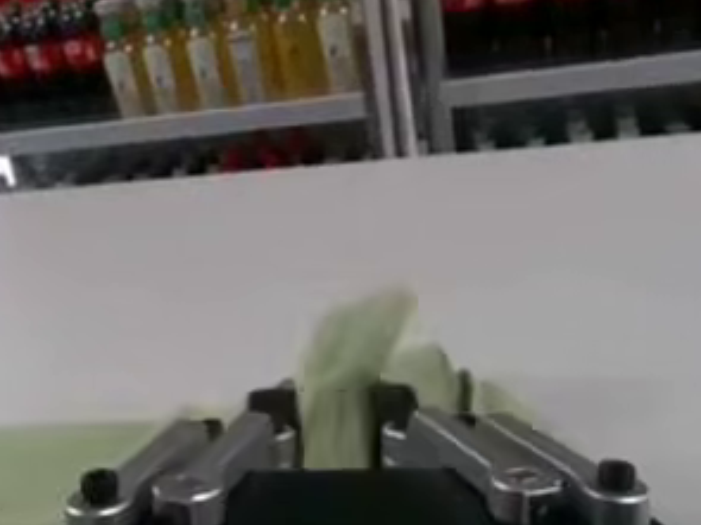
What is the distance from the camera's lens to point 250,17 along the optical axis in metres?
1.189

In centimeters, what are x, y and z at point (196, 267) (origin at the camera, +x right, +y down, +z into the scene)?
(-10.6, 0.3, 53.5)

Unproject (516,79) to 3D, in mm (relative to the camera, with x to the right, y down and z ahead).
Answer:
(233, -258, 1111)

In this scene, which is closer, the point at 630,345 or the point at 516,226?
the point at 630,345

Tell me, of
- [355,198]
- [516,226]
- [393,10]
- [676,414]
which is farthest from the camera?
[393,10]

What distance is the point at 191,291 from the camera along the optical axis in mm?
502

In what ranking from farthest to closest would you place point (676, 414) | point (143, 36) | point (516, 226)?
1. point (143, 36)
2. point (516, 226)
3. point (676, 414)

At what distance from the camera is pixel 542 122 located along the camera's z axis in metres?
1.324

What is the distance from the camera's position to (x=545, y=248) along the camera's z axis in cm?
48.1

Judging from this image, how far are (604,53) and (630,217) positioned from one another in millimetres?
682

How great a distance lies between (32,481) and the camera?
33.9cm

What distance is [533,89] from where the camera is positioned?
111.8 cm

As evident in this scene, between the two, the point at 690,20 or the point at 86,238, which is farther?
the point at 690,20

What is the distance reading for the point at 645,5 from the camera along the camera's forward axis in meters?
1.072

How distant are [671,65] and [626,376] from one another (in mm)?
827

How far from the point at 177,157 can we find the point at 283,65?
0.411m

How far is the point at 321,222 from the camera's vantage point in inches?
22.31

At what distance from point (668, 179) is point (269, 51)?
79.7 cm

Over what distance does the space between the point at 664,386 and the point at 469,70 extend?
0.856 meters

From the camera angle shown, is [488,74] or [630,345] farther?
[488,74]

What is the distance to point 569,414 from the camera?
34.4 cm

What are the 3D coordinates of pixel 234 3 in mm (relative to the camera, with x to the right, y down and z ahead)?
(-179, -397, 1183)

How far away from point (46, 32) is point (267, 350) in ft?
3.425
